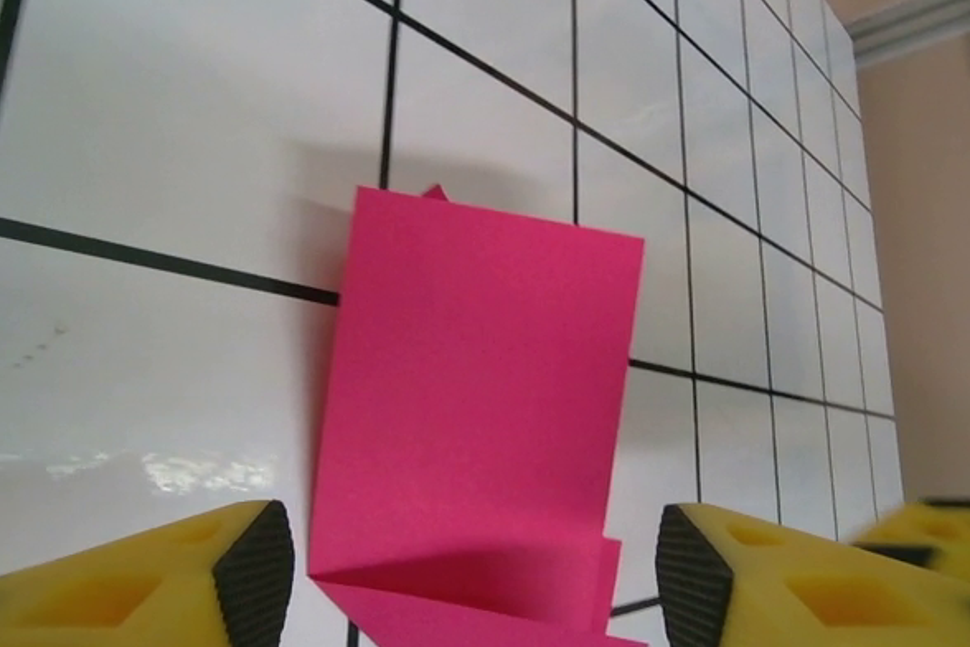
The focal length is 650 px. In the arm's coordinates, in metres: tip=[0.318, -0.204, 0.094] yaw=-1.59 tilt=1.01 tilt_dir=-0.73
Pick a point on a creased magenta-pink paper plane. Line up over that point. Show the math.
Creased magenta-pink paper plane: at (480, 349)
Spot straight below the gripper: (209, 500)
Error right in the picture ≈ 0.057 m
Error up in the picture ≈ 0.038 m
Picture right, in the arm's axes = (cos(yaw), sin(yaw)) = (cos(-1.59), sin(-1.59)) = (-0.019, -1.000)
Picture up, in the arm's axes = (-sin(yaw), cos(yaw)) = (1.000, -0.019)
Move = error right × picture right + error up × picture up = 0.057 × (-0.019, -1.000) + 0.038 × (1.000, -0.019) = (0.037, -0.058) m
New position = tip + move = (0.318, -0.204) + (0.037, -0.058) = (0.355, -0.262) m
Length of the move = √(0.037² + (-0.058)²) = 0.069 m
Lined up already (within 0.02 m)? 0.069 ≥ 0.02, so no
